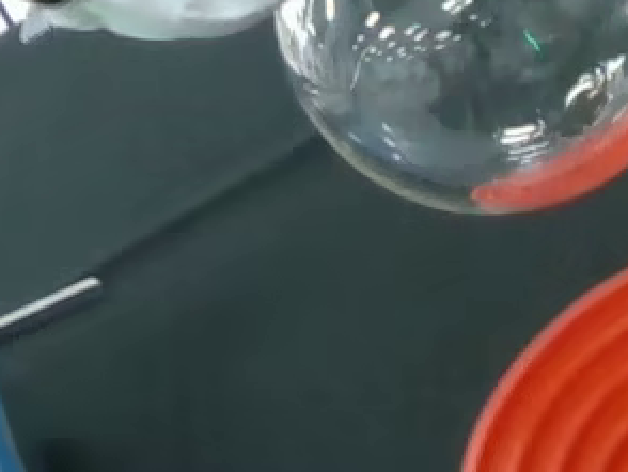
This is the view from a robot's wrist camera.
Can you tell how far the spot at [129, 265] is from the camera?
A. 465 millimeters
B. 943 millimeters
A.
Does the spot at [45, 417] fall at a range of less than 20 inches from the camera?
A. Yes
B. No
A.
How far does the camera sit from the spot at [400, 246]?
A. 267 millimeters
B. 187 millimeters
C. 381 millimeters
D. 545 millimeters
C.
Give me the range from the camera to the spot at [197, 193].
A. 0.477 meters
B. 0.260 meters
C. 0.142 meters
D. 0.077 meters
A.
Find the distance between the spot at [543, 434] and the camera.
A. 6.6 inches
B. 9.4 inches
B.
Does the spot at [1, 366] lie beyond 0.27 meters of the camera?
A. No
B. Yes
B.
